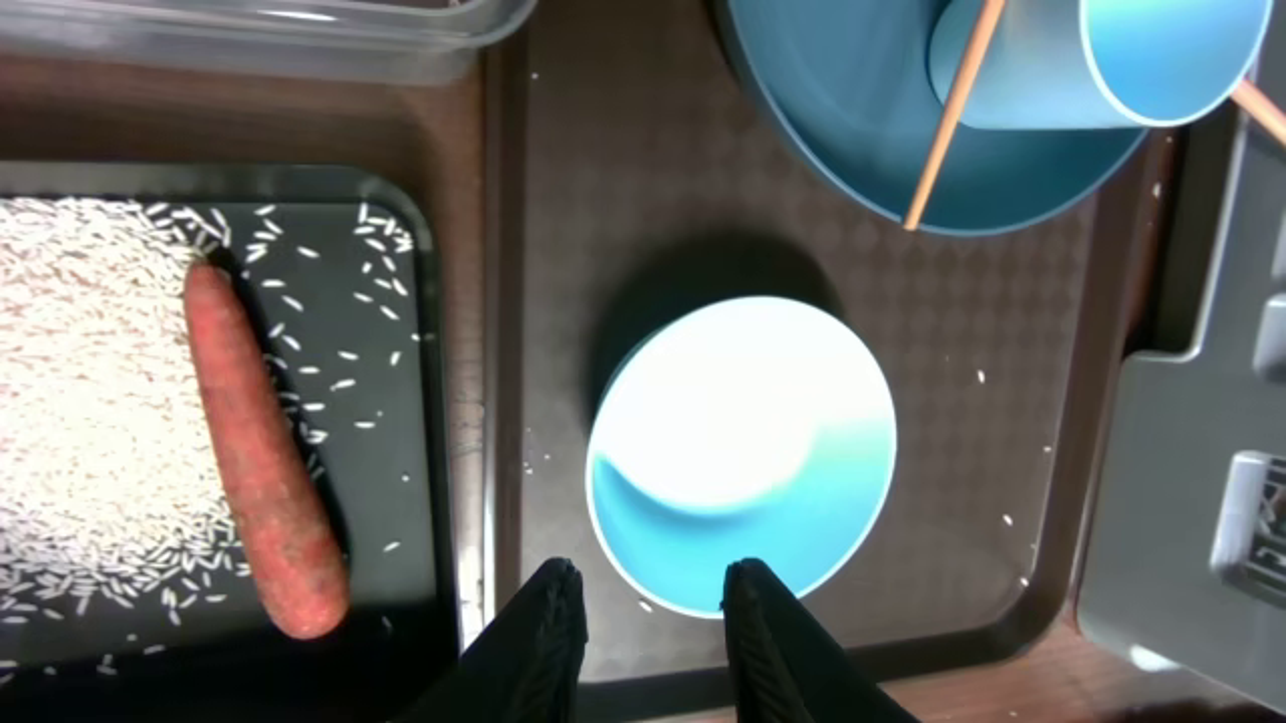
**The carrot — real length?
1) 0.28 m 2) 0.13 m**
2

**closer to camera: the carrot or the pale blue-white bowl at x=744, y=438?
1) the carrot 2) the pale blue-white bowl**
1

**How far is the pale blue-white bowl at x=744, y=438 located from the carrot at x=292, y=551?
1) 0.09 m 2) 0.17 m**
2

